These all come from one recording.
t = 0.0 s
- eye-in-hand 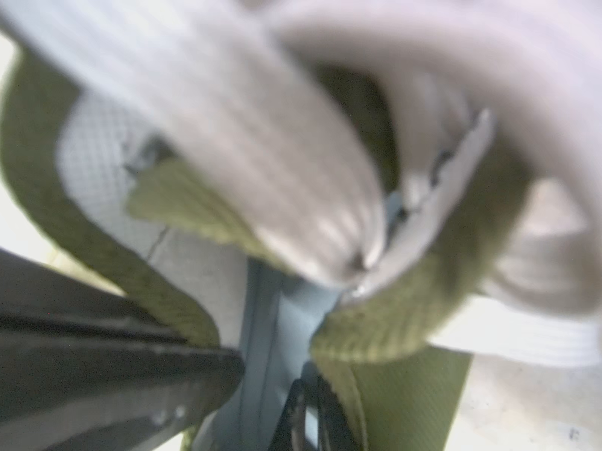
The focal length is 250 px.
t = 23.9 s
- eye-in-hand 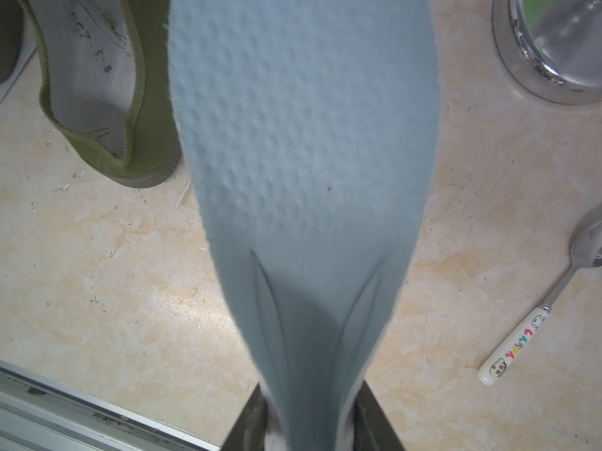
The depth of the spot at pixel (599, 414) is 21.3 cm.
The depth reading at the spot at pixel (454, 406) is 22.8 cm.
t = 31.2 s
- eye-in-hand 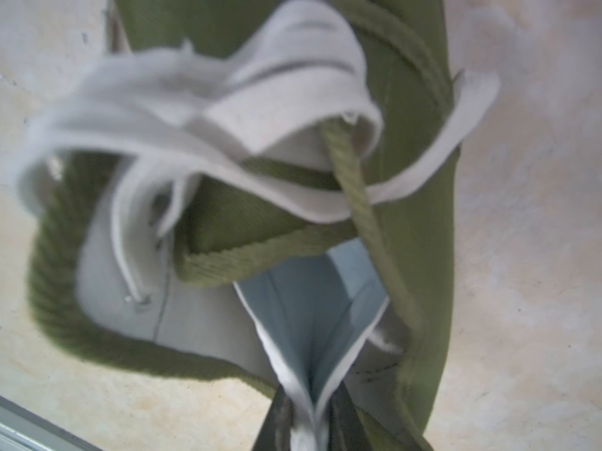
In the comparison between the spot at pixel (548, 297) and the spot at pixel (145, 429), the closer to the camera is the spot at pixel (548, 297).
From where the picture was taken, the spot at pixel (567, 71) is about 10.6 cm away.
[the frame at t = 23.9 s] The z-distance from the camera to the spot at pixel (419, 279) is 22.9 cm.
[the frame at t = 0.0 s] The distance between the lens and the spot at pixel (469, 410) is 9.4 cm.
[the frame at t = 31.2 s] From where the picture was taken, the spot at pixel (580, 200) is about 12.0 cm away.
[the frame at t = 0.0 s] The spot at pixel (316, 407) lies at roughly 8.3 cm from the camera.
